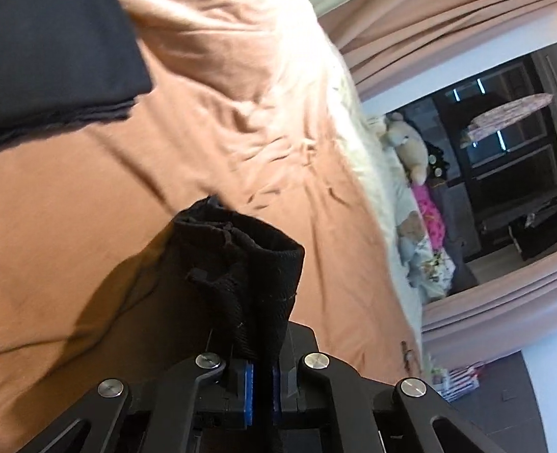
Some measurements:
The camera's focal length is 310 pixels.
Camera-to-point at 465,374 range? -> around 1.683m
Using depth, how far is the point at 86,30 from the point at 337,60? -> around 0.934m
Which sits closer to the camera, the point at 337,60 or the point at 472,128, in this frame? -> the point at 337,60
